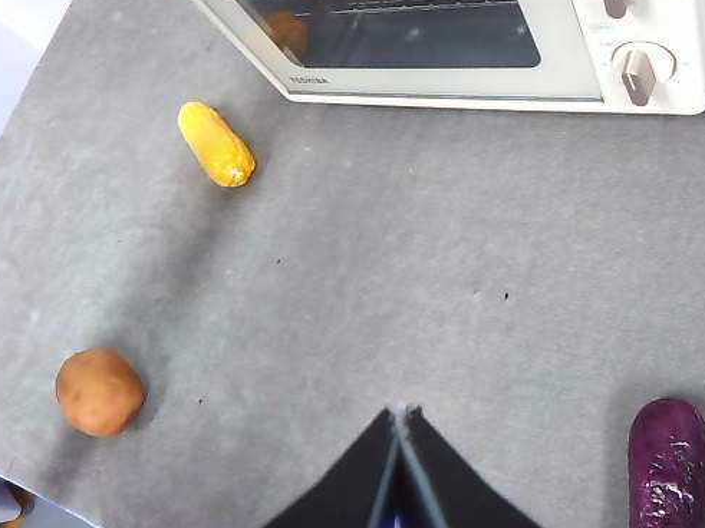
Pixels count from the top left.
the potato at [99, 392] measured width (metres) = 0.080
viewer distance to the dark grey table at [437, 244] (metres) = 0.506
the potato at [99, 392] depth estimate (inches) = 21.3
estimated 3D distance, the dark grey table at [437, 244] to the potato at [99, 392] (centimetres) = 30.6
